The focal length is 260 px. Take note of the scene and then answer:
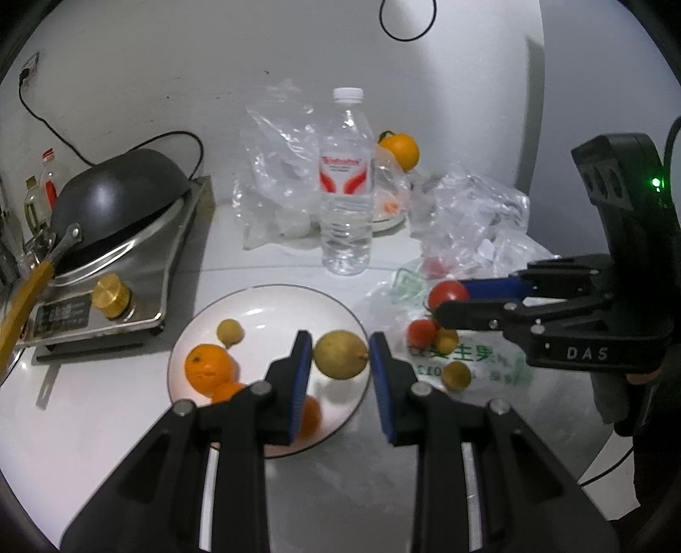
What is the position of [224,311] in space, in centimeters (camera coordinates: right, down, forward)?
(-11.6, 3.7, 24.5)

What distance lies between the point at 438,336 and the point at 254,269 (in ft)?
0.82

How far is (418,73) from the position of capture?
0.48m

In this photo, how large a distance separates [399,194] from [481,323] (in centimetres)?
31.2

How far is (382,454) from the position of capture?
156 millimetres

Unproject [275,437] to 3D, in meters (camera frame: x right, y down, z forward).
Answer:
(-0.019, 0.049, 0.065)

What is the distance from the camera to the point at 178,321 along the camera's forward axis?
26.4 centimetres

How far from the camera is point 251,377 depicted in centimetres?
20.5

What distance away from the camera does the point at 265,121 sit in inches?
11.06

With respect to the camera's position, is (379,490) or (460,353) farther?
(460,353)

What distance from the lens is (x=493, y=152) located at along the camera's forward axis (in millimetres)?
666

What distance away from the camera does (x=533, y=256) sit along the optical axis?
10.57 inches

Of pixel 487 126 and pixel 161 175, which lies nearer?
pixel 161 175

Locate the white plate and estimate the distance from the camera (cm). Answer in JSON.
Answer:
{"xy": [256, 298], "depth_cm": 26.1}

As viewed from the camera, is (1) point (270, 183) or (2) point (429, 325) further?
(1) point (270, 183)

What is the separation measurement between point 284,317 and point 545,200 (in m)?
0.66

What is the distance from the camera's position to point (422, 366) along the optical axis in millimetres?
223

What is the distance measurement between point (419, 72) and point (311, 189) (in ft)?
1.65
